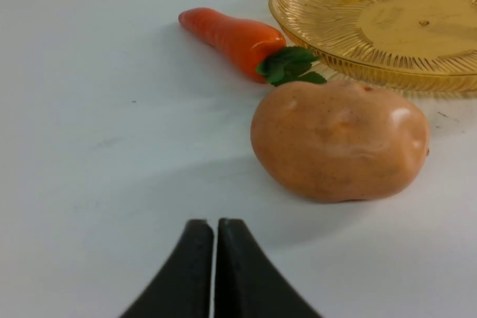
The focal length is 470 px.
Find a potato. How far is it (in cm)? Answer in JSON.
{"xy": [340, 133], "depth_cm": 24.6}
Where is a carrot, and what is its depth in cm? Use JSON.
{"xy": [249, 42], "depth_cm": 35.0}
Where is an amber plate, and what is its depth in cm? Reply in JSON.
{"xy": [412, 13], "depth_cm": 41.0}
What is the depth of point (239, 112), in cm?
35.1
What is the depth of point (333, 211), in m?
0.276
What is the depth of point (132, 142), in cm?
34.2
